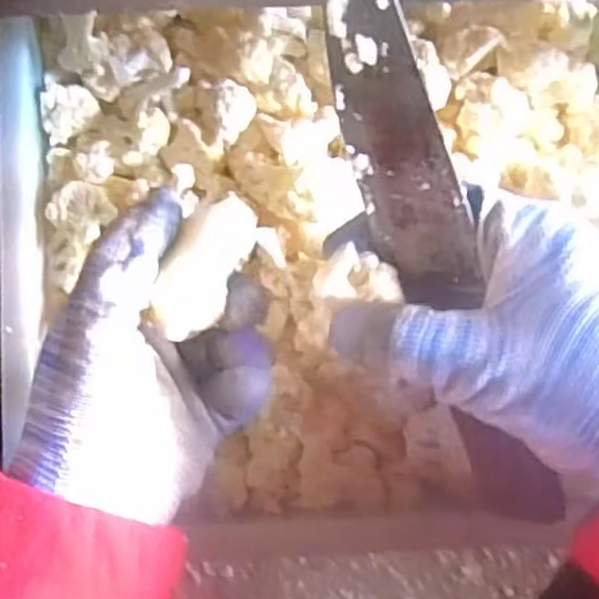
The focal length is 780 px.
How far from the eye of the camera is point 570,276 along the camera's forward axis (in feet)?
0.791

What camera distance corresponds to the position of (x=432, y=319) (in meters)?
0.246

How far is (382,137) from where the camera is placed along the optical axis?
0.810ft

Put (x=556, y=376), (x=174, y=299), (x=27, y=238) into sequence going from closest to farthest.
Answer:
(x=556, y=376) < (x=174, y=299) < (x=27, y=238)

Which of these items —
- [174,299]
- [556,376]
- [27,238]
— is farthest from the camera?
[27,238]

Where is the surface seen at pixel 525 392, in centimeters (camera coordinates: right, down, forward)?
(6.5, 2.7, 23.6)

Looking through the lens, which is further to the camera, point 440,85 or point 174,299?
point 440,85

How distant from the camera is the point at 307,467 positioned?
15.58 inches

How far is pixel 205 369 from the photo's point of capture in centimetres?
29.9

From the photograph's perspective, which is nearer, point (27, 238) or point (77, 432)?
point (77, 432)

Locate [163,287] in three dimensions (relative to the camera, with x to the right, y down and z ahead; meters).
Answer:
(-0.046, -0.004, 0.260)

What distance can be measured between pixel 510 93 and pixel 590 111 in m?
0.048

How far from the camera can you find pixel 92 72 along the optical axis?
0.406 meters

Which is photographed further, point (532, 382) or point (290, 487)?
point (290, 487)

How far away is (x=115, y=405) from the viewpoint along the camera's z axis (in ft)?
0.811

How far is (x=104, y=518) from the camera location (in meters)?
0.229

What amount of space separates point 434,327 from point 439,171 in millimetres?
48

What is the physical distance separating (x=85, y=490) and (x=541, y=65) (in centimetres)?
30.3

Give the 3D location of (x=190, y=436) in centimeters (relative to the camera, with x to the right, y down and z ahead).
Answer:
(-3.9, 4.8, 27.1)

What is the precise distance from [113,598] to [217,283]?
110mm

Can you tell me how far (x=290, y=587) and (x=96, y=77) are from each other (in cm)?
43.6

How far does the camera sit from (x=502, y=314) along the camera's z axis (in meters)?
0.246

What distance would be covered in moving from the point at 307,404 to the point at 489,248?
0.168m
